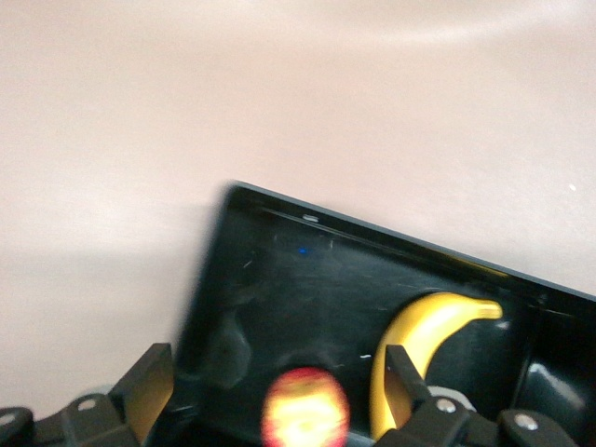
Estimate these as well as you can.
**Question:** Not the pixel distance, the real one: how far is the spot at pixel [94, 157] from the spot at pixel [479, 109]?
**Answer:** They're about 0.394 m apart.

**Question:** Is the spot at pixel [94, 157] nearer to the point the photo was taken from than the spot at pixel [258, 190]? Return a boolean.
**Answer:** False

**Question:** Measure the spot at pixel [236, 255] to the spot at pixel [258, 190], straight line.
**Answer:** It comes to 0.118 m.

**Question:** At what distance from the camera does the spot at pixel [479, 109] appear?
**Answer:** Maybe 0.358 m.

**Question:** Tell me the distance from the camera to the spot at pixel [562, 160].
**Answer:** Roughly 0.355 m.

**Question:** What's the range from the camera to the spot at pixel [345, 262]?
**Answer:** The depth is 0.356 m.

